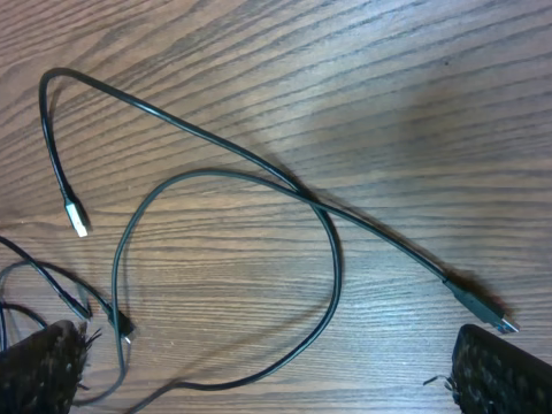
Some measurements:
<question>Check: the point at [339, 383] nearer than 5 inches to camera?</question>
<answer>no</answer>
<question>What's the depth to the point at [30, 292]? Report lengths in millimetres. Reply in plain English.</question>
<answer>Along the camera's viewing axis, the point at [30, 292] is 373 millimetres out.</answer>
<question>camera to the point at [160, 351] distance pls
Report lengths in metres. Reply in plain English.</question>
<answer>The camera is separated from the point at [160, 351] by 0.342 metres.</answer>
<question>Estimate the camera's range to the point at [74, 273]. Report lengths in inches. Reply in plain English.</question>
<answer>The camera is separated from the point at [74, 273] by 13.4 inches.</answer>
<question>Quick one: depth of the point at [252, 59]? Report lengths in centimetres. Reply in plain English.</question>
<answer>The estimated depth of the point at [252, 59] from the camera is 22.1 centimetres.</answer>
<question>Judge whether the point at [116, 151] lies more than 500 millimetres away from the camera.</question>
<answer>no</answer>
